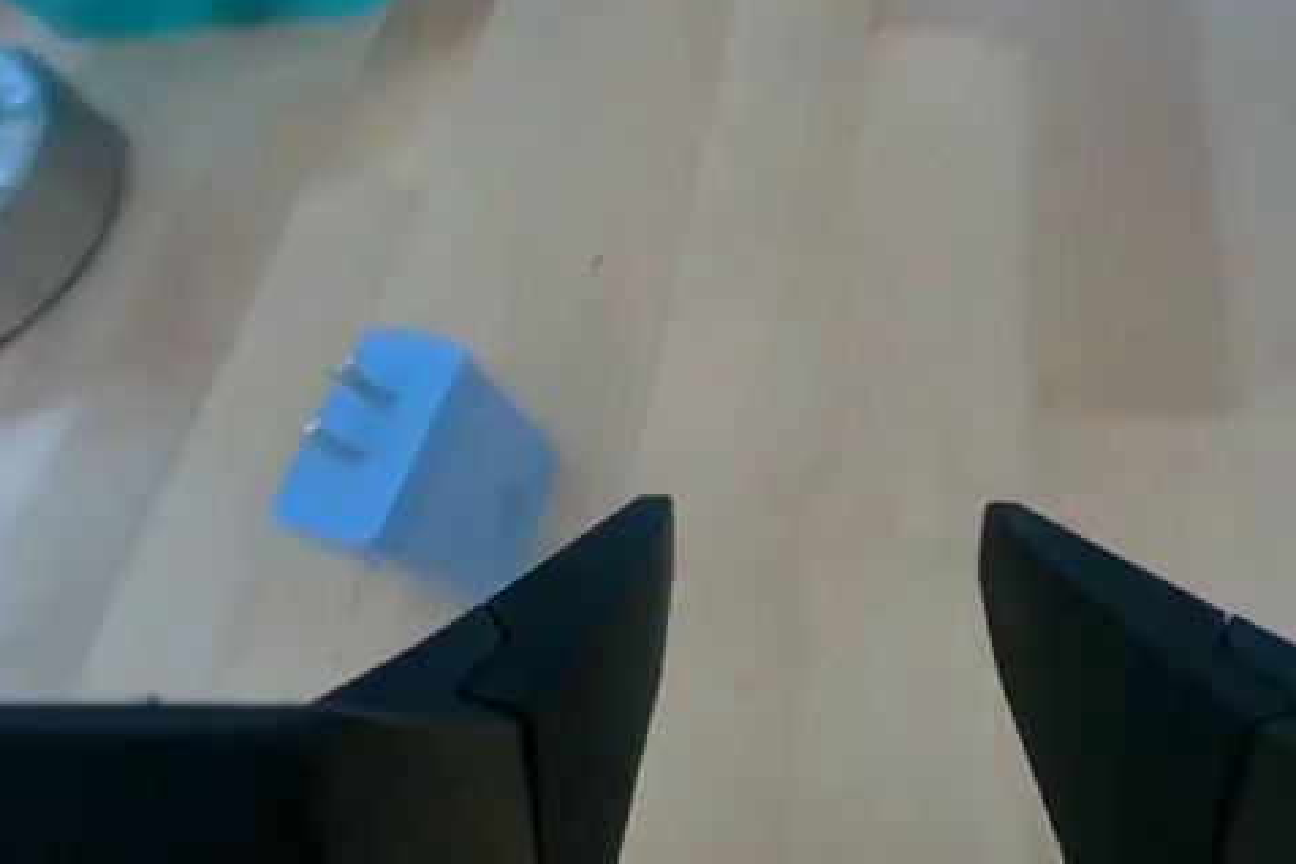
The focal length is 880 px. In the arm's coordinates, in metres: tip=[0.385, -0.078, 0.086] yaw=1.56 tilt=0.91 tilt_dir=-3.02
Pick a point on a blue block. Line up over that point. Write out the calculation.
Blue block: at (422, 471)
Going straight down, the gripper lands at: (864, 695)
Error right in the picture ~ -0.082 m
Error up in the picture ~ 0.035 m
Picture right, in the arm's axes = (cos(yaw), sin(yaw)) = (cos(1.56), sin(1.56)) = (0.011, 1.000)
Picture up, in the arm's axes = (-sin(yaw), cos(yaw)) = (-1.000, 0.011)
Move = error right * picture right + error up * picture up = -0.082 * (0.011, 1.000) + 0.035 * (-1.000, 0.011) = (-0.036, -0.082) m
Target = tip + move = (0.385, -0.078) + (-0.036, -0.082) = (0.349, -0.160) m
Distance to move = sqrt((-0.036)**2 + (-0.082)**2) = 0.090 m
Lined up to begin with (within 0.02 m)? 0.090 >= 0.02, so no
